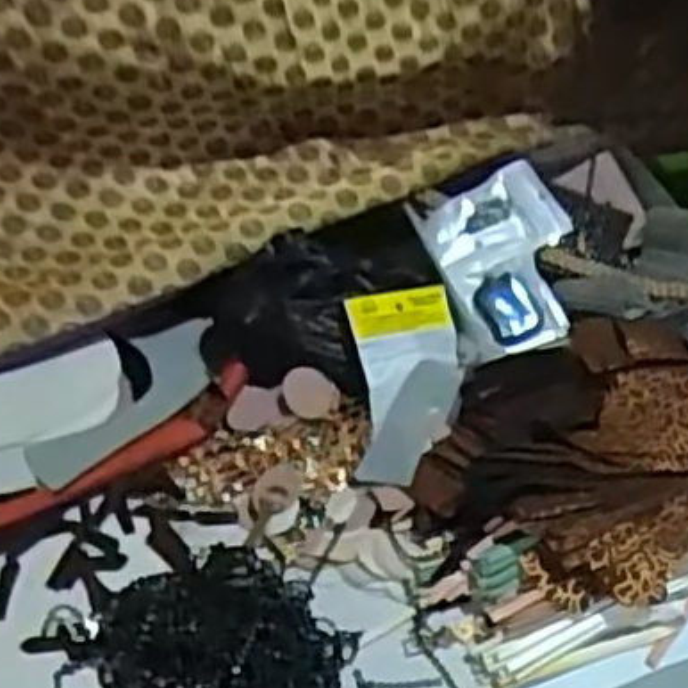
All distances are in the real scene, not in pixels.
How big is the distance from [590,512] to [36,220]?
464 mm

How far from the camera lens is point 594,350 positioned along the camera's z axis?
709 millimetres

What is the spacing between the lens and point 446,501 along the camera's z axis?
0.680 m

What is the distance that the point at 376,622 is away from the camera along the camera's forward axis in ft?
2.153

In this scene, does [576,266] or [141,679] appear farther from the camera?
[576,266]

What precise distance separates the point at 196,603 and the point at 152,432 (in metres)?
0.144

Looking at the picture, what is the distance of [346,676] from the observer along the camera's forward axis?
0.631 metres

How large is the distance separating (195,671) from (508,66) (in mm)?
531

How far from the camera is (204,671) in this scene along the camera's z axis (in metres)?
0.612

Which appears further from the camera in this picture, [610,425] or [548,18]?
[548,18]

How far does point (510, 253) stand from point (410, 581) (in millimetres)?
269

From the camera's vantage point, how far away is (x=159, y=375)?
79.9 cm

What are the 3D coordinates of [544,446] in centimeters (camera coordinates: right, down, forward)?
(12.2, 6.2, 65.0)

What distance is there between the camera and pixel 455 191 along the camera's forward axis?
2.775 ft

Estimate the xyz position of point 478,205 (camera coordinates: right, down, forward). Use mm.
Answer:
(104, -104, 837)

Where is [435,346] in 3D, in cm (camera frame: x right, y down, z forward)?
(6.4, 0.2, 75.7)

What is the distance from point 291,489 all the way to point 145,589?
0.366ft

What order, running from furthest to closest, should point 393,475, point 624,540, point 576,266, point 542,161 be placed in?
1. point 542,161
2. point 576,266
3. point 393,475
4. point 624,540

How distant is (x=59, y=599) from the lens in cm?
68.1

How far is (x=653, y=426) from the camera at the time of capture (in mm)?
666

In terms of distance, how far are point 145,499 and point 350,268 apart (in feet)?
0.700

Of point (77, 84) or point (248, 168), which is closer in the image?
point (77, 84)

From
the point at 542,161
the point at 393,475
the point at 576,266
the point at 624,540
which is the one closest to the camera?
the point at 624,540
